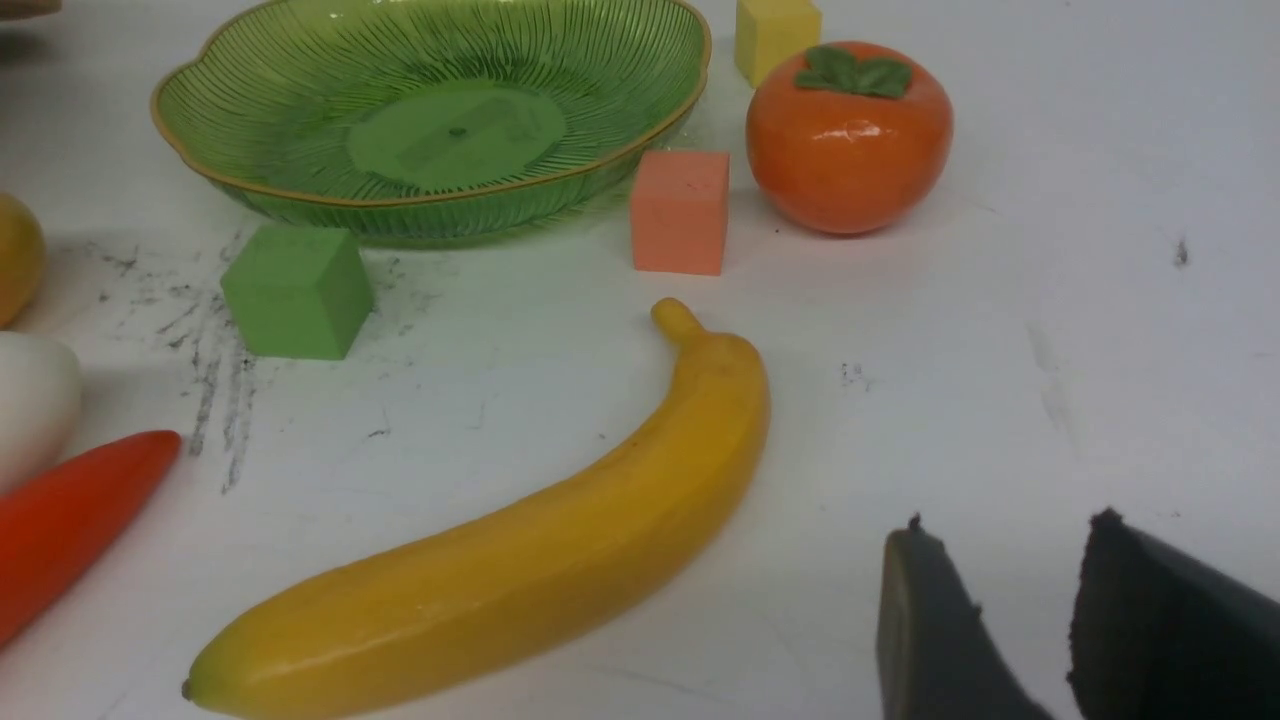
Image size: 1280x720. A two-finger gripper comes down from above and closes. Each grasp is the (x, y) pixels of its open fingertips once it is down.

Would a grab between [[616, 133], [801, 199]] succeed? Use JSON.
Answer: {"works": false, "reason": "slips"}

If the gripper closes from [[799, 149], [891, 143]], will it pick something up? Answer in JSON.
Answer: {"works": false, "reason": "too_narrow"}

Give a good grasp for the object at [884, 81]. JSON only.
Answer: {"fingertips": [[731, 156], [958, 136]]}

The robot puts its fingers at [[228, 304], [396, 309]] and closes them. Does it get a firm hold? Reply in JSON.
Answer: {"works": true}

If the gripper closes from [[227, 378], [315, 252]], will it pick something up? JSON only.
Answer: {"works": false, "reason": "blocked"}

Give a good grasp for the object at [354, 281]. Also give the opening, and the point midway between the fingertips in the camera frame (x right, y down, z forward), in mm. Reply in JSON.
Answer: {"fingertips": [[200, 342], [414, 283]], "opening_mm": 77, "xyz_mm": [-129, -24, 336]}

